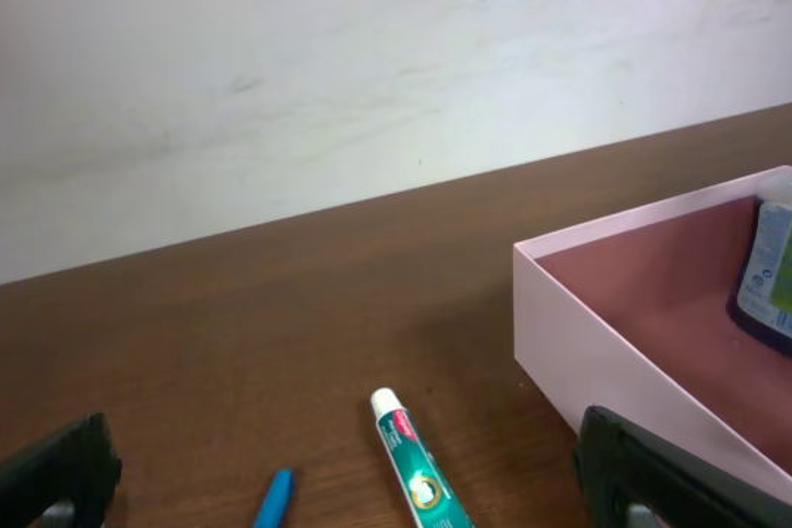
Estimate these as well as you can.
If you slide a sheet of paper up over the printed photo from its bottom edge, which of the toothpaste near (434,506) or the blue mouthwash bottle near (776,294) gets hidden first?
the toothpaste
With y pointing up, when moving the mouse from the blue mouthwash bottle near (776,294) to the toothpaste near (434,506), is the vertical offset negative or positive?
negative
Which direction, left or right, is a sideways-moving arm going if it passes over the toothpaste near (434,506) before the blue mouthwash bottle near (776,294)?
right
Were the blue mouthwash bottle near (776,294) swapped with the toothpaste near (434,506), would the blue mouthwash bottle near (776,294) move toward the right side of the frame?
no
